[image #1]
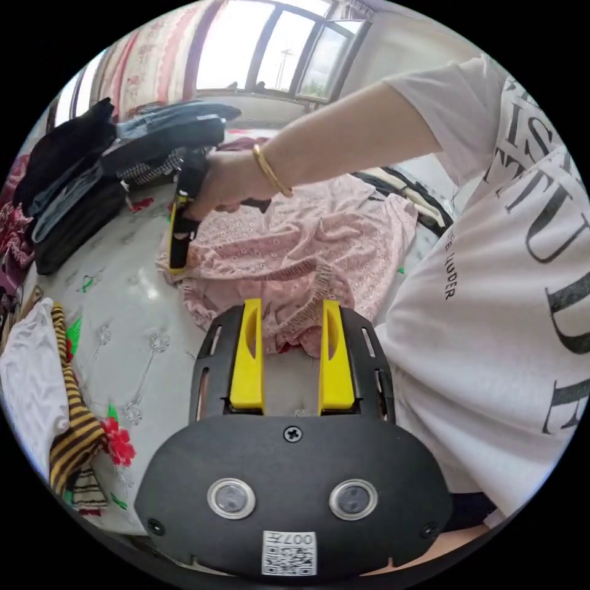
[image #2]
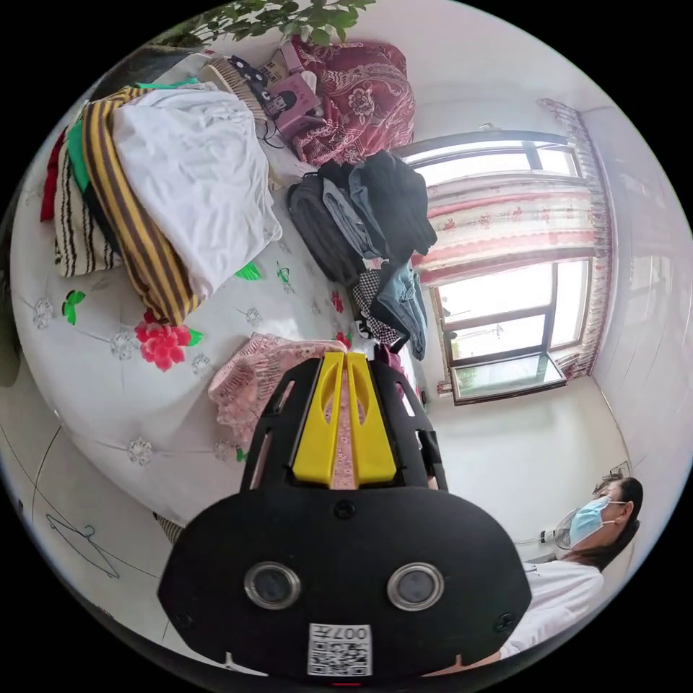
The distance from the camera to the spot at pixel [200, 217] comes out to 19.2 cm.
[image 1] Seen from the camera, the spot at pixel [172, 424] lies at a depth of 18.5 cm.
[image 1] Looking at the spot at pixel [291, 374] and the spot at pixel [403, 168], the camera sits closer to the spot at pixel [291, 374].
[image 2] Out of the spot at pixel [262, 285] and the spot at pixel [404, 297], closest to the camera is the spot at pixel [262, 285].
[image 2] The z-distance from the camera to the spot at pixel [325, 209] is 60.8 cm.
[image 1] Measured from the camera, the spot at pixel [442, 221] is 82.2 cm away.
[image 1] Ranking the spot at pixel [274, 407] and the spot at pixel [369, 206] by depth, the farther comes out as the spot at pixel [369, 206].
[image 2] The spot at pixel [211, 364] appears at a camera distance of 31.7 cm.
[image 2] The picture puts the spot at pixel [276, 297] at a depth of 51.0 cm.
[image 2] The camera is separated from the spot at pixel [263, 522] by 4.1 cm.
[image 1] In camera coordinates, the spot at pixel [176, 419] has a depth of 19.2 cm.
